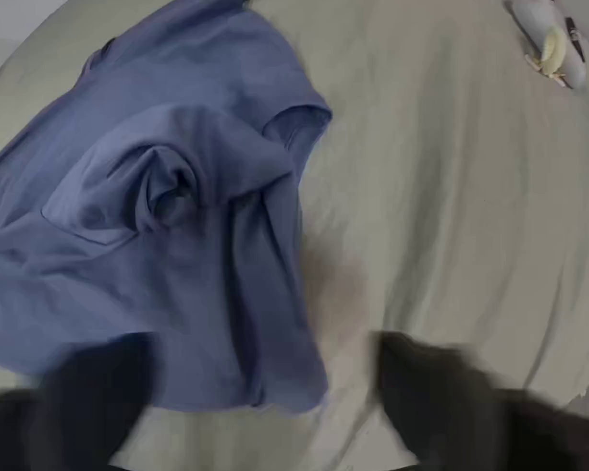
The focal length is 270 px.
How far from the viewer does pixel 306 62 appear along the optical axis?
7.37 inches

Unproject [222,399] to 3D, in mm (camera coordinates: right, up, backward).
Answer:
(-40, -100, -142)

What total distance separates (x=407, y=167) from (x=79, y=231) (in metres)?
0.242

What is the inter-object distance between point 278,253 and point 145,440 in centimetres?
16.5

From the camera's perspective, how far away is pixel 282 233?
0.517 ft

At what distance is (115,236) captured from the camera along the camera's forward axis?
0.169m

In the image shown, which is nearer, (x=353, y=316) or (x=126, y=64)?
(x=353, y=316)

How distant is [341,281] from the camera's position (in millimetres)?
148

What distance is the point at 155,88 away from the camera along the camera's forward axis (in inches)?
7.94

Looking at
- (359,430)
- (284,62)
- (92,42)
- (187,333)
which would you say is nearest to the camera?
(359,430)

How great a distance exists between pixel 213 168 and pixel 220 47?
0.140 meters

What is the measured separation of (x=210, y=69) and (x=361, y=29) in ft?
0.453

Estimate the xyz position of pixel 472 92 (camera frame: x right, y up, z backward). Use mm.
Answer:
(140, 104, -162)

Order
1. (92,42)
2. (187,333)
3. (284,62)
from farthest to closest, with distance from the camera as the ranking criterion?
(92,42)
(284,62)
(187,333)

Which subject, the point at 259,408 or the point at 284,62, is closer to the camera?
the point at 259,408

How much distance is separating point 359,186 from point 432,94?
96 millimetres

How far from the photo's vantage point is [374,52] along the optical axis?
181 mm

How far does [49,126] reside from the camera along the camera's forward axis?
21.5 cm

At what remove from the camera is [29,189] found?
20.2 centimetres

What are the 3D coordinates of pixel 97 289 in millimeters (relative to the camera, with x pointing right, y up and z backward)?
(-148, -44, -169)

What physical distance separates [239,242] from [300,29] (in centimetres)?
19.5

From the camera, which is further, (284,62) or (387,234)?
(284,62)

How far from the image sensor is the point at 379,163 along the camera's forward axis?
16.0cm
